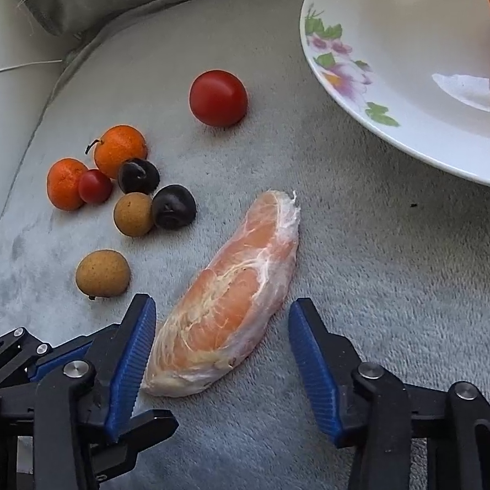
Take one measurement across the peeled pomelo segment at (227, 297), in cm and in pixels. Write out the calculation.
Actual size ≈ 3.4 cm
Opposite edges: (198, 274), (266, 329)
Size in the image = √((266 − 198)² + (329 − 274)²) = 87 px
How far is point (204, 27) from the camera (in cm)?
24.3
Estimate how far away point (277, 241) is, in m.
0.12
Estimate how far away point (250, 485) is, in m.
0.10
